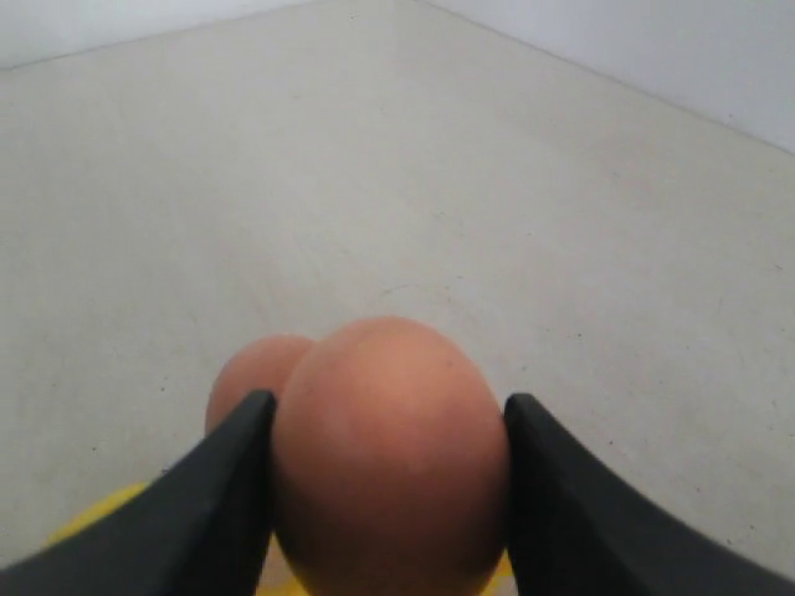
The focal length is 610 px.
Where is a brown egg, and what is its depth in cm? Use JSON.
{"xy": [390, 441], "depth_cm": 8.6}
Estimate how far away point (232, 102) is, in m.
0.436
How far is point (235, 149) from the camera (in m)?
0.381
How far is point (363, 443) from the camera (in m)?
0.086
